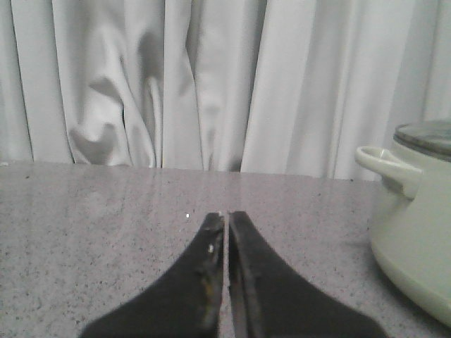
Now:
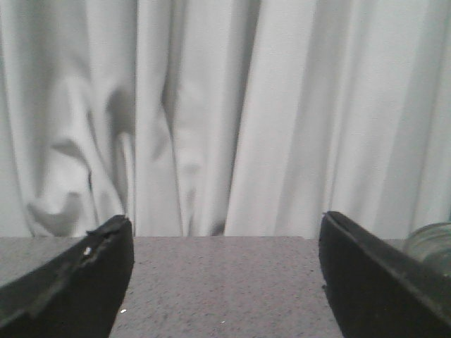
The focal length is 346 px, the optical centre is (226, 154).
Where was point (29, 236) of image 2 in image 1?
[70, 162]
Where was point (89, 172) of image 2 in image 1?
[122, 108]
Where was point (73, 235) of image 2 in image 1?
[108, 164]
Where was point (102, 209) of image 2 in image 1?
[134, 142]
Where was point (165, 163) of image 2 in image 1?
[189, 101]
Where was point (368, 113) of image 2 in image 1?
[373, 57]
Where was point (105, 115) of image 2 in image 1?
[137, 57]
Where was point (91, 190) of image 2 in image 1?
[124, 124]
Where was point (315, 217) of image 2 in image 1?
[323, 158]
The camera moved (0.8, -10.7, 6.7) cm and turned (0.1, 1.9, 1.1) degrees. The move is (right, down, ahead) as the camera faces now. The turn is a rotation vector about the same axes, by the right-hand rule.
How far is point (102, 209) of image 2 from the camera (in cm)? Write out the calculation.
In image 1: (134, 142)
Lens distortion: small
Without the rotation = (134, 142) rotated by (-0.1, -1.9, -1.1) degrees = (121, 144)
Parallax in y = 144 - 209 = -65 px
Pixels from centre = 144 - 154 = -10 px
Depth = (focal length * move down - pixels from centre * move ahead) / parallax = (346 * (-10.7) - (-10) * 6.7) / (-65) = (-3702.2 - (-67)) / (-65) = -3635.2 / (-65) = 55.9 cm
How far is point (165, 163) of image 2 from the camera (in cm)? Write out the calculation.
In image 1: (189, 101)
Lens distortion: small
Without the rotation = (189, 101) rotated by (-0.1, -1.9, -1.1) degrees = (176, 102)
Parallax in y = 102 - 163 = -61 px
Pixels from centre = 102 - 154 = -52 px
Depth = (focal length * move down - pixels from centre * move ahead) / parallax = (346 * (-10.7) - (-52) * 6.7) / (-61) = (-3702.2 - (-348.4)) / (-61) = -3353.8 / (-61) = 55.0 cm
